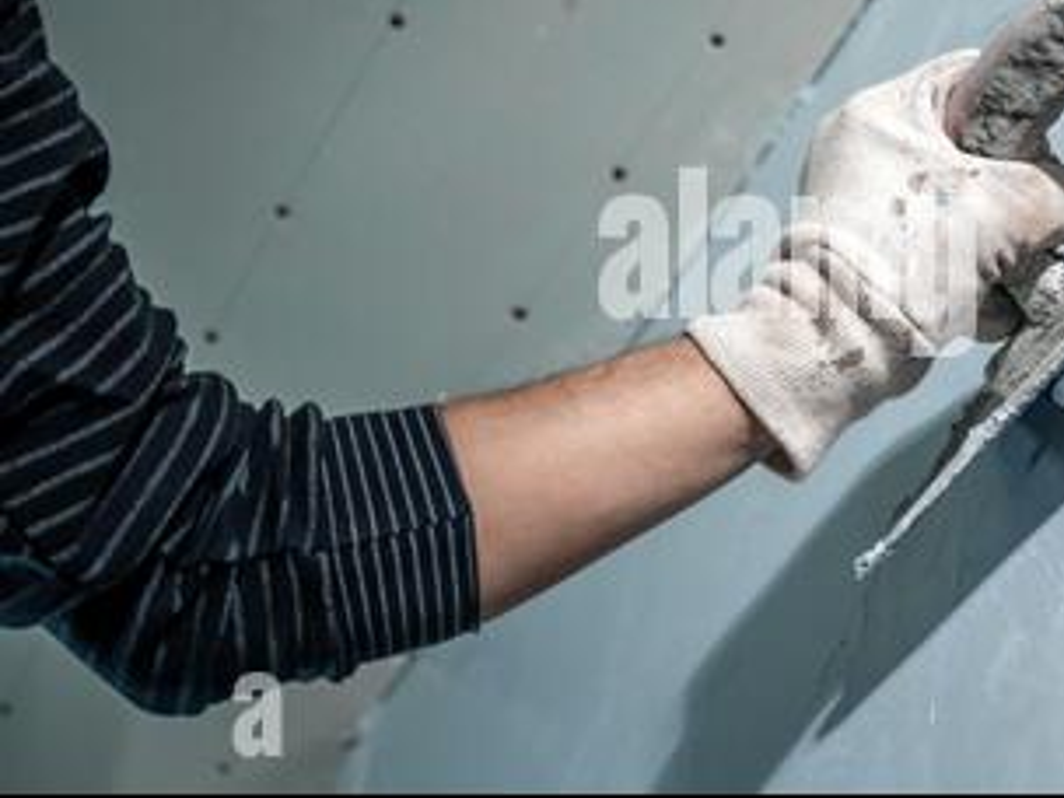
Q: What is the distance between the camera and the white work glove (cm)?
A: ~86.2 centimeters.
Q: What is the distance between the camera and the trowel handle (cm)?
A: ~84.1 centimeters.
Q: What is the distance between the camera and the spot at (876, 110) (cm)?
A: ~90.0 centimeters.
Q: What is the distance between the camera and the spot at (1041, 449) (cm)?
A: ~93.9 centimeters.
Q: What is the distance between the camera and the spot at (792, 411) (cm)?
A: ~86.9 centimeters.
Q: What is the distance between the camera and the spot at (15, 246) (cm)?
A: ~77.0 centimeters.
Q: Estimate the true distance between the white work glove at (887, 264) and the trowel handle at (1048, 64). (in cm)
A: ~9.0 centimeters.
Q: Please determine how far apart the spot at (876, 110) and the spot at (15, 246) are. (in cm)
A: ~30.9 centimeters.
